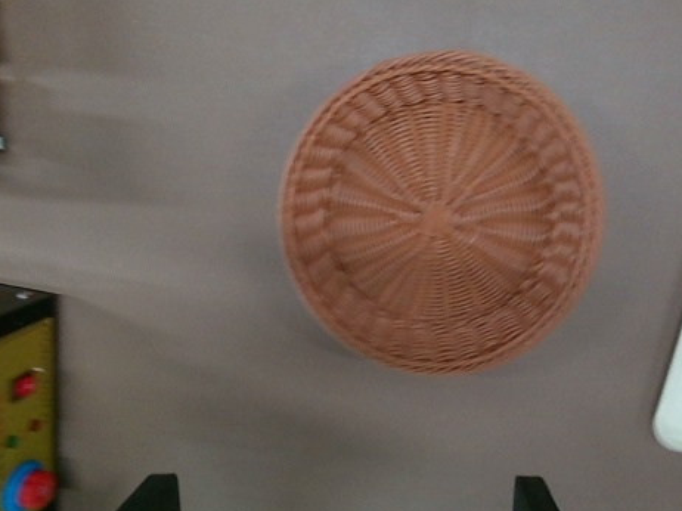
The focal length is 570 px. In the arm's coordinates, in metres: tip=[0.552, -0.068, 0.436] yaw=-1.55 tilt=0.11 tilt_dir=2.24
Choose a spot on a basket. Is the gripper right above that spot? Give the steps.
Basket: at (442, 211)
Going straight down, the gripper lands at: (415, 257)
Gap right in the image ≈ 0.027 m
Gap up in the image ≈ 0.045 m
Image right, in the arm's axes = (cos(yaw), sin(yaw)) = (cos(-1.55), sin(-1.55)) = (0.021, -1.000)
Image up, in the arm's axes = (-sin(yaw), cos(yaw)) = (1.000, 0.021)
Move = gap right × image right + gap up × image up = 0.027 × (0.021, -1.000) + 0.045 × (1.000, 0.021) = (0.046, -0.026) m
Goal = tip + move = (0.552, -0.068) + (0.046, -0.026) = (0.598, -0.094) m
Distance to move = √(0.046² + (-0.026)²) = 0.053 m
Lined up (within 0.02 m)? 0.053 ≥ 0.02, so no
